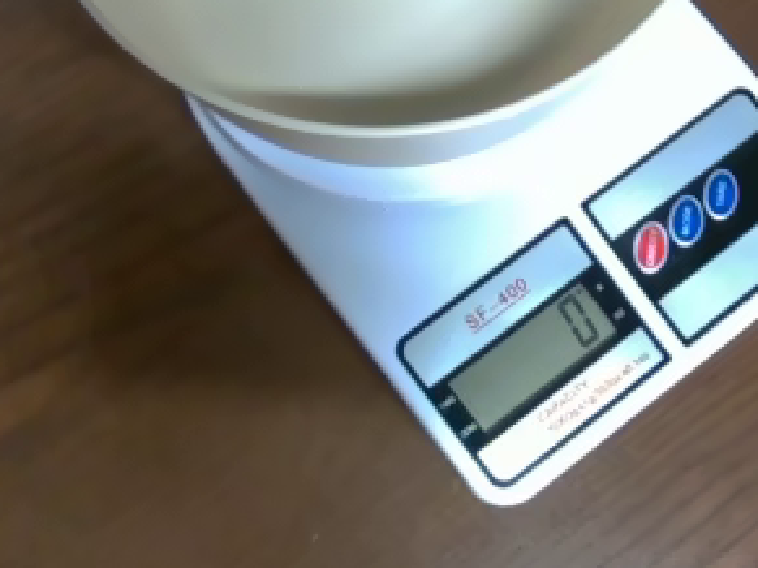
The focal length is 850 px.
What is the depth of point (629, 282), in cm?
26.3
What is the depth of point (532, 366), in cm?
25.8
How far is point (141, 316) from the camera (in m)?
0.277
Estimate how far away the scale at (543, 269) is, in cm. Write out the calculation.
Physical size ≈ 15.0 cm
Edge pixels: (341, 314), (715, 31)
Size in pixels = √((715 - 341)² + (314 - 31)²) = 469 px
Distance = focal length × physical size / size in pixels = 850 × 15.0 / 469 = 27.2 cm
